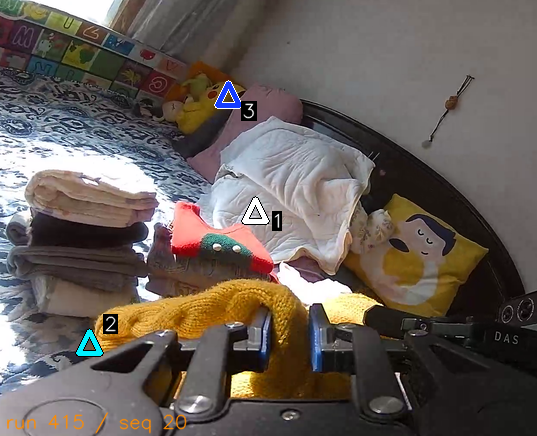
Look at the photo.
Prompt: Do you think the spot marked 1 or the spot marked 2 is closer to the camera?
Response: the spot marked 2

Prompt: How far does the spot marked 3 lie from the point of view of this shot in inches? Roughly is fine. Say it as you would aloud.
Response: sixty-six inches

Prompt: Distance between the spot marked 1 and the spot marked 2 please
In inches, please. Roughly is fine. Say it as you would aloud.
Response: twenty-six inches

